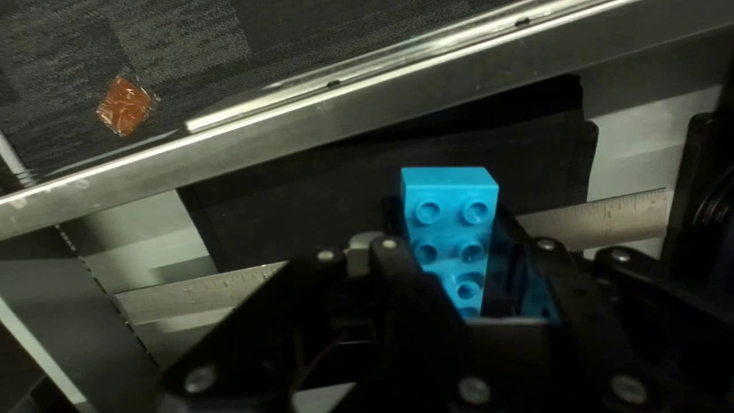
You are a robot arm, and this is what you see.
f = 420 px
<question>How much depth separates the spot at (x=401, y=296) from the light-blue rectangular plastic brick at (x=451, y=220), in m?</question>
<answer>0.062 m</answer>
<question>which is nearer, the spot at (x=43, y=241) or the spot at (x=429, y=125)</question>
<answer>the spot at (x=429, y=125)</answer>
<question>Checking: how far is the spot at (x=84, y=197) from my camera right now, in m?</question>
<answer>0.204 m</answer>
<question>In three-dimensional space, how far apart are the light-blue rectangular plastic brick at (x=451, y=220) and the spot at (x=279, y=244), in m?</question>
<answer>0.120 m</answer>
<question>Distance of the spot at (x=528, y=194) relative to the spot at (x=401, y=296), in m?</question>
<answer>0.150 m</answer>
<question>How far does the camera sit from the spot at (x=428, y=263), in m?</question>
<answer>0.161 m</answer>
